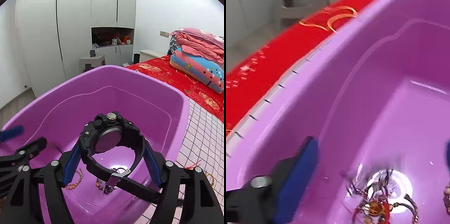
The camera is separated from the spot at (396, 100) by 0.35 m.
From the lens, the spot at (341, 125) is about 0.21 m away.
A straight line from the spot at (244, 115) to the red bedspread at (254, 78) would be 0.09 m long.
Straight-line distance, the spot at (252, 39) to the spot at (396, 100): 1.35 m.
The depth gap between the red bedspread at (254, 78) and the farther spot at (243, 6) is 0.81 m.
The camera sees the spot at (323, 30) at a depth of 0.49 m.
